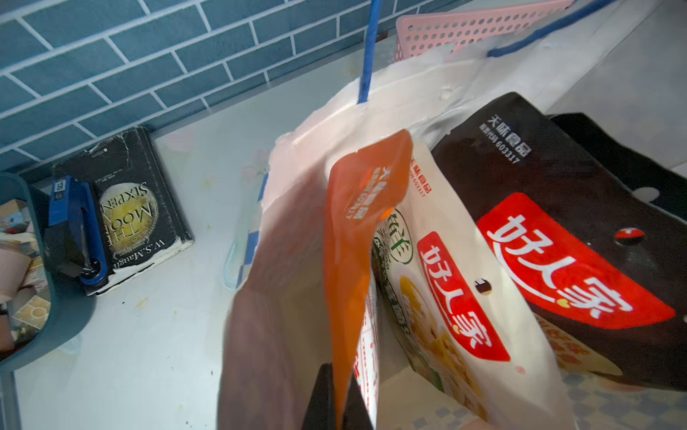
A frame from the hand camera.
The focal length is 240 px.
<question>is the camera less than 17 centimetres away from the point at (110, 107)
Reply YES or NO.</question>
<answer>NO.</answer>
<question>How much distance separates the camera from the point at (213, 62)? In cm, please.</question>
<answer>39 centimetres.</answer>
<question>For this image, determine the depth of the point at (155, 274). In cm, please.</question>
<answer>36 centimetres.</answer>
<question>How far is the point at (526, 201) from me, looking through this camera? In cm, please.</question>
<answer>13 centimetres.</answer>
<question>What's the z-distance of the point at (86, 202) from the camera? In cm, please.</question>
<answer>35 centimetres.</answer>
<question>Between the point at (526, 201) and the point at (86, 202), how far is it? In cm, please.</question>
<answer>52 centimetres.</answer>
